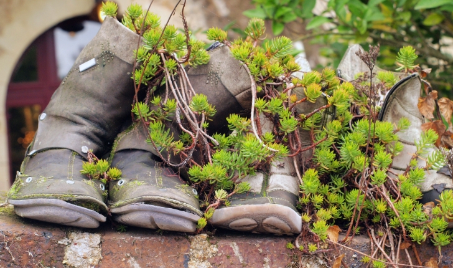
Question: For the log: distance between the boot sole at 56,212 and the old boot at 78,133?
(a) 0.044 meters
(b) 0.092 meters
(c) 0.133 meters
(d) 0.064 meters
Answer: (c) 0.133 meters

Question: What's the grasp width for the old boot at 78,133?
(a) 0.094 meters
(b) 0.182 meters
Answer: (a) 0.094 meters

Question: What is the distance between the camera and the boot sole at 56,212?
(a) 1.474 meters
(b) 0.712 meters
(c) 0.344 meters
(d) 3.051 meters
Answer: (b) 0.712 meters

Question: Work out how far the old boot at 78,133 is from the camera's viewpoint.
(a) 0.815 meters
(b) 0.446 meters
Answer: (a) 0.815 meters

